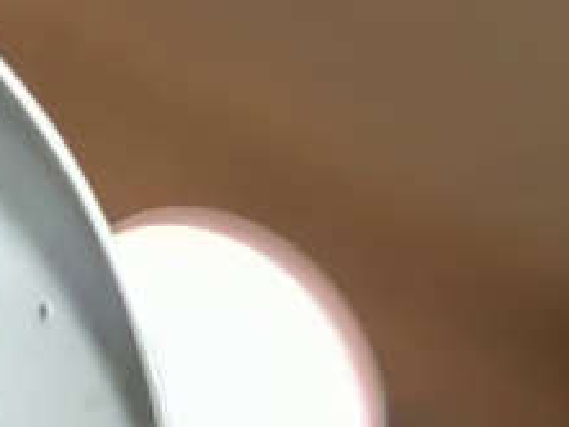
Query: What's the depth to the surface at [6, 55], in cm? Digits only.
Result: 50.1
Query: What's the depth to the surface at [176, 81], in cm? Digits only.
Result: 58.4
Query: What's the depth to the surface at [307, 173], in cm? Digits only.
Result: 60.9
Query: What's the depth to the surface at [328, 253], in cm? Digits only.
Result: 56.9
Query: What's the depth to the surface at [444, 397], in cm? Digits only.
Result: 55.1
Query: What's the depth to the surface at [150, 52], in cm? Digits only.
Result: 57.7
